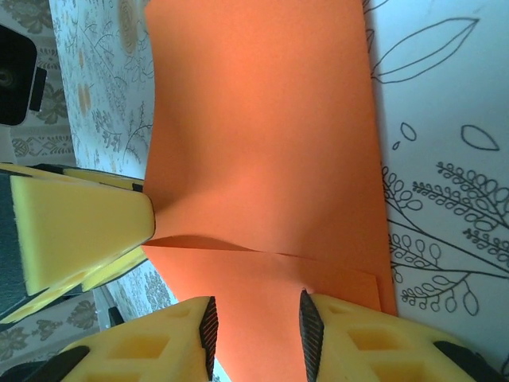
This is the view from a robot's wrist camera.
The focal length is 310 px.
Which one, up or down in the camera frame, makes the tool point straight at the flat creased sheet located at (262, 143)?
up
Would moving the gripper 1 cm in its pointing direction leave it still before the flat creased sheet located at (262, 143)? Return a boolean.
true
